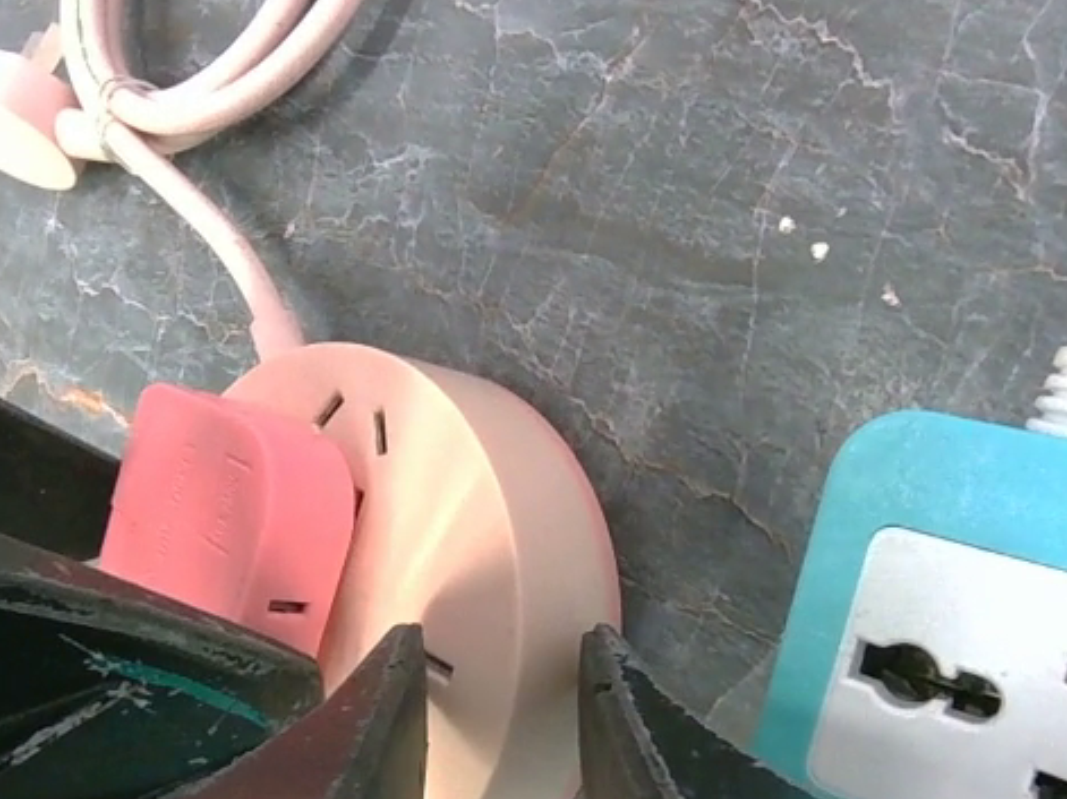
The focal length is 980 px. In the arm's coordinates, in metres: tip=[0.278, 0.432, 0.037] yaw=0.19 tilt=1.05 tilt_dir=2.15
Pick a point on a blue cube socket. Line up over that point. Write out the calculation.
Blue cube socket: pixel (1056, 517)
Going straight down, the gripper lands at: (503, 642)
Offset right in the image ≈ 0.075 m
Offset up in the image ≈ 0.017 m
Image right, in the arm's axes = (cos(yaw), sin(yaw)) = (cos(0.19), sin(0.19)) = (0.982, 0.189)
Image up, in the arm's axes = (-sin(yaw), cos(yaw)) = (-0.189, 0.982)
Move = offset right × image right + offset up × image up = 0.075 × (0.982, 0.189) + 0.017 × (-0.189, 0.982) = (0.070, 0.031) m
New position = tip + move = (0.278, 0.432) + (0.070, 0.031) = (0.348, 0.463) m
Distance to move = √(0.070² + 0.031²) = 0.077 m
Lined up already (within 0.02 m)? 0.077 ≥ 0.02, so no
